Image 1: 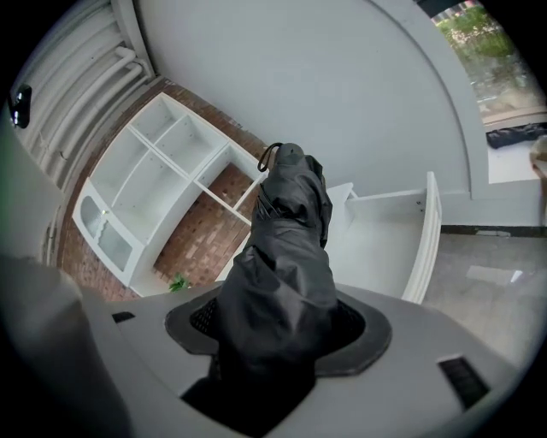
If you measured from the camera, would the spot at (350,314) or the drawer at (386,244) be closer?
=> The spot at (350,314)
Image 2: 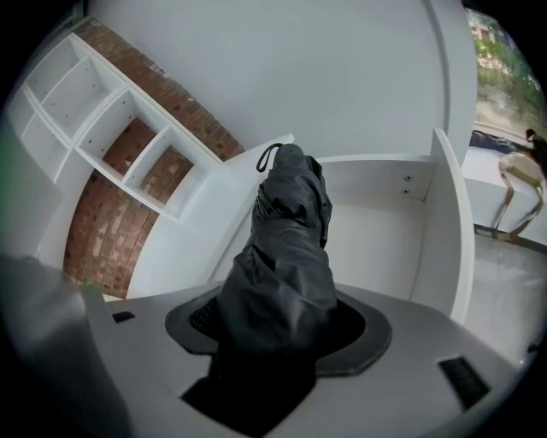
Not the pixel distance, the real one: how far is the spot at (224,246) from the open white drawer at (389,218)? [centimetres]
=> Roughly 27.2 centimetres
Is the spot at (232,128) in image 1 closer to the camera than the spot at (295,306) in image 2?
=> No
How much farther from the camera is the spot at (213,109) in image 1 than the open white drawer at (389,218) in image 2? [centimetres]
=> 70.4 centimetres
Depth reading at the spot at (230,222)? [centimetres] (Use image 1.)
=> Roughly 94.1 centimetres
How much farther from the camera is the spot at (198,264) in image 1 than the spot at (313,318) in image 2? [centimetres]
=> 80.4 centimetres
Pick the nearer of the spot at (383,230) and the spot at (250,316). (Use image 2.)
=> The spot at (250,316)
